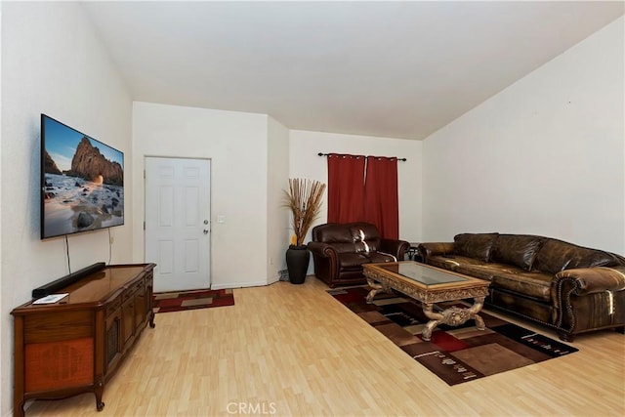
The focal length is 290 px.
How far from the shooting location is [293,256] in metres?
4.50

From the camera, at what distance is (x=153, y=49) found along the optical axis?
301cm

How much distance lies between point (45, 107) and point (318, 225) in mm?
3893

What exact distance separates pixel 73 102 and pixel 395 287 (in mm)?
3380

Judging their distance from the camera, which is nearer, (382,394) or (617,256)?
(382,394)

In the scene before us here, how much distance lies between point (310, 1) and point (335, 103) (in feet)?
5.93

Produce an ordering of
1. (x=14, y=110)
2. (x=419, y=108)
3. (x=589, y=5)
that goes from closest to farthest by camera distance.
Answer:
1. (x=14, y=110)
2. (x=589, y=5)
3. (x=419, y=108)

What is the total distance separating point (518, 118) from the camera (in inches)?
159

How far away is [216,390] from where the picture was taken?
1.94 metres

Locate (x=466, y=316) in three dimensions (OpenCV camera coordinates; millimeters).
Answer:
(1507, 1062, 2822)

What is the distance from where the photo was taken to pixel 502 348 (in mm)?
2504

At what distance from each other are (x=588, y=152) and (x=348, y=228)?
324 centimetres

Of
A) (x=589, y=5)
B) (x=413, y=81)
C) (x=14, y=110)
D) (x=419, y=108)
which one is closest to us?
(x=14, y=110)

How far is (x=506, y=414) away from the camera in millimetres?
1708

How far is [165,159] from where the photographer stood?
411 centimetres

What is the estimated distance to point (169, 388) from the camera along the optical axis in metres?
1.96

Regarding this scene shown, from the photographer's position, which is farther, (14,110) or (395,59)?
(395,59)

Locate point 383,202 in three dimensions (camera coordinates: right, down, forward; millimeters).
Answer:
(1369, -113, 5566)

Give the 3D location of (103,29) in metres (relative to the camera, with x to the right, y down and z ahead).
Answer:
(-1.98, -1.69, 2.73)

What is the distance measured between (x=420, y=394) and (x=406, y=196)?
4.41m

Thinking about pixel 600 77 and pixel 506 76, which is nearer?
pixel 600 77

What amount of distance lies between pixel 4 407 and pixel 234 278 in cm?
283

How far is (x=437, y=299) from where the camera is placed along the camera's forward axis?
264 cm
